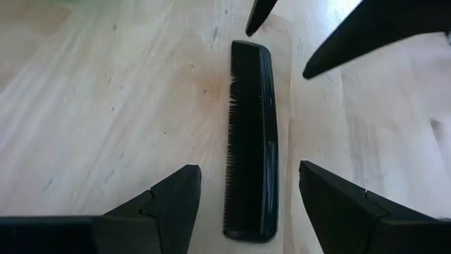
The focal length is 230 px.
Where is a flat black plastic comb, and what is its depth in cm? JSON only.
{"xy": [251, 142], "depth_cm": 12.1}
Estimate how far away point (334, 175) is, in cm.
8.9
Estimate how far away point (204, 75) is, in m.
0.132
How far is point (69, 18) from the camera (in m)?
0.119
